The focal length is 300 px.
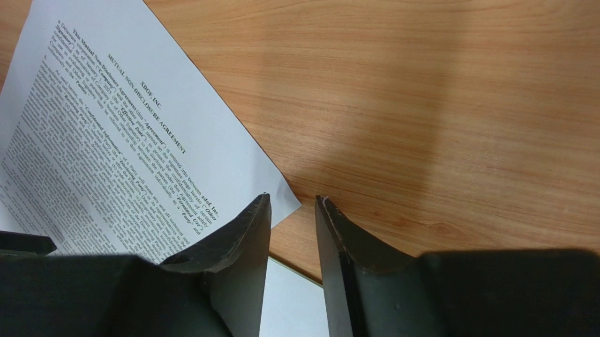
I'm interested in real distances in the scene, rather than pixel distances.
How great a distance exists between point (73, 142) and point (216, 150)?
124 millimetres

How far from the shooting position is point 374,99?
128 millimetres

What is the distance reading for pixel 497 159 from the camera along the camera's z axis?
0.383 feet

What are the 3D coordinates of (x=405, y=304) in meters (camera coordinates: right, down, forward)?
(0.014, 0.017, 0.038)

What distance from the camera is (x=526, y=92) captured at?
0.108 m

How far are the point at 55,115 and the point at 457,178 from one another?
259mm

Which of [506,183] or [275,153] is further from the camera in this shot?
[275,153]

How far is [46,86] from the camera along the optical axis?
0.686 feet

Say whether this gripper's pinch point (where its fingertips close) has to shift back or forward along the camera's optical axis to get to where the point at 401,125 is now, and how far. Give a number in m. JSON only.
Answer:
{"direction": "back", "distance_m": 0.023}

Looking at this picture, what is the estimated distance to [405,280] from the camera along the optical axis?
0.123 feet

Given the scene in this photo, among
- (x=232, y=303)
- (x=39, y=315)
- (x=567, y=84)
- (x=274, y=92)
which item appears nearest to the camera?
(x=39, y=315)

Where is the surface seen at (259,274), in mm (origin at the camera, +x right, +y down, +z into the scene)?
(-11, 33, 95)

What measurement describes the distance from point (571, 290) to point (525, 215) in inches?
4.19

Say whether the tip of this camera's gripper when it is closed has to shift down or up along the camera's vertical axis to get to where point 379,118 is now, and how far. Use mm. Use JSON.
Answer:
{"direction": "up", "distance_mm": 38}

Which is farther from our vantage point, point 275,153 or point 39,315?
point 275,153

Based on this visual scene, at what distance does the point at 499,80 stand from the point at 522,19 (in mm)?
20

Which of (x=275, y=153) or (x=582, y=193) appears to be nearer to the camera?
(x=582, y=193)

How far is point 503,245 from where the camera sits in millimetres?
124

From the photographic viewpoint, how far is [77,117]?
0.206 metres

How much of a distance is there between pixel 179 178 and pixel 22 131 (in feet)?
0.512

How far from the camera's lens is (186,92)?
0.165 metres

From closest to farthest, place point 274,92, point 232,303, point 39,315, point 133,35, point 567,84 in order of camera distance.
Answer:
point 39,315 → point 232,303 → point 567,84 → point 274,92 → point 133,35

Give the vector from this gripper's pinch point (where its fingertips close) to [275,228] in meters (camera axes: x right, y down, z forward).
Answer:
(-0.010, 0.016, 0.016)

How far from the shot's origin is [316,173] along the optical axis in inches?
5.81

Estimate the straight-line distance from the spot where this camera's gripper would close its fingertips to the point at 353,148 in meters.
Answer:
0.039

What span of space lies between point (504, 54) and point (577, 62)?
0.021m

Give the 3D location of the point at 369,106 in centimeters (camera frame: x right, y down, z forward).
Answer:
(3.2, -2.6, 13.0)
